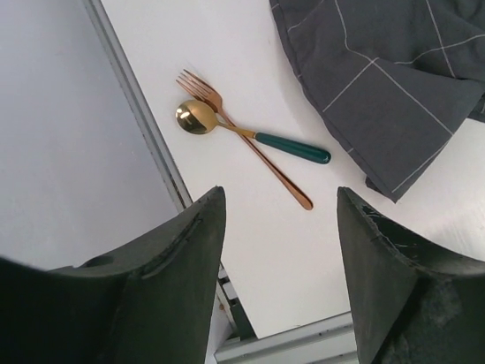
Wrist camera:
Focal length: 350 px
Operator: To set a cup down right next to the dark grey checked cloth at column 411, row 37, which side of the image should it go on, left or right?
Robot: right
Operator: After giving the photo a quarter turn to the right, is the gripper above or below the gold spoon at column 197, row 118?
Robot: below
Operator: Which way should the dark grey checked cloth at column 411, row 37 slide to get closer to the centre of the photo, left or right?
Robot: left
